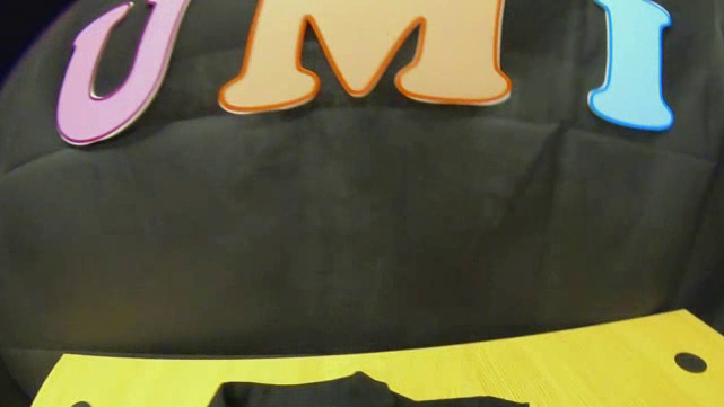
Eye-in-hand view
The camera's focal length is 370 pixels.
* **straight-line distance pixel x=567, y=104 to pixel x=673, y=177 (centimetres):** 22.9
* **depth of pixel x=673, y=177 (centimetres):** 39.2
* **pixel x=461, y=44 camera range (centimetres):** 36.6
